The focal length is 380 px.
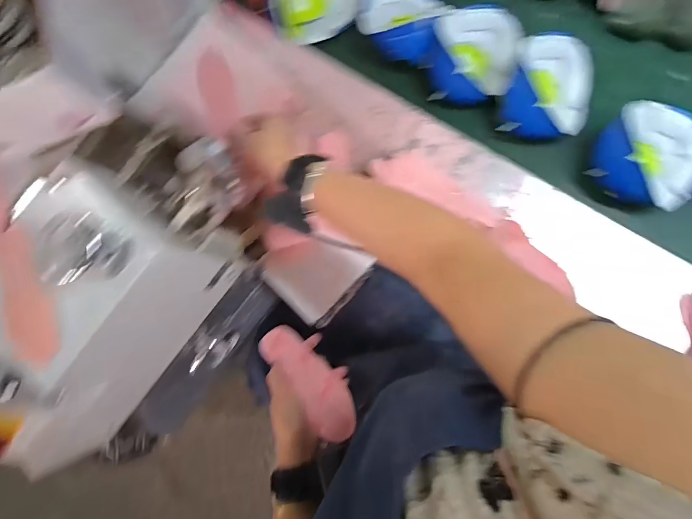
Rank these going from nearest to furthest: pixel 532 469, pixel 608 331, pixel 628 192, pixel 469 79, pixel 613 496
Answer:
pixel 613 496 < pixel 532 469 < pixel 608 331 < pixel 628 192 < pixel 469 79

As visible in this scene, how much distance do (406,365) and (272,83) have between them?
52.7 centimetres

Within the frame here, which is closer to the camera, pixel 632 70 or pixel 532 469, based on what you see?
pixel 532 469

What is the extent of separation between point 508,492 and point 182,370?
0.577 meters

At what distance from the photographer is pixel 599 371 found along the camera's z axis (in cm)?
22.5

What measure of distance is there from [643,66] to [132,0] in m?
0.830

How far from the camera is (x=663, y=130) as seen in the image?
564mm

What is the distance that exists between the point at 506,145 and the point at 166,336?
655mm

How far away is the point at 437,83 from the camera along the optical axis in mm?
635

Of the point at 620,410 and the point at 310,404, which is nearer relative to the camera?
the point at 620,410

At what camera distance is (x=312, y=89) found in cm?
68.4

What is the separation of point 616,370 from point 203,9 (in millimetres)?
846

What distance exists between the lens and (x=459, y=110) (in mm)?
652

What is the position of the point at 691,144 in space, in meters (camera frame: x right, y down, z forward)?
(0.518, -0.172, 0.563)

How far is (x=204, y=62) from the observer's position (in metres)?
0.527

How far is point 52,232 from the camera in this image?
379mm

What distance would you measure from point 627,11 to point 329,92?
50.2cm

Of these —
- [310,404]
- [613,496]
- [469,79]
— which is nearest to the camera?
[613,496]

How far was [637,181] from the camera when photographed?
1.745 feet

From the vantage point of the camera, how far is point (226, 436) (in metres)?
1.387

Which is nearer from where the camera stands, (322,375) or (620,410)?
(620,410)

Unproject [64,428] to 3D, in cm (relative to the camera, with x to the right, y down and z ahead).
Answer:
(-39.2, 23.5, 52.3)

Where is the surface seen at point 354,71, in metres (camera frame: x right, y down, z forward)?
(0.016, -0.353, 0.707)
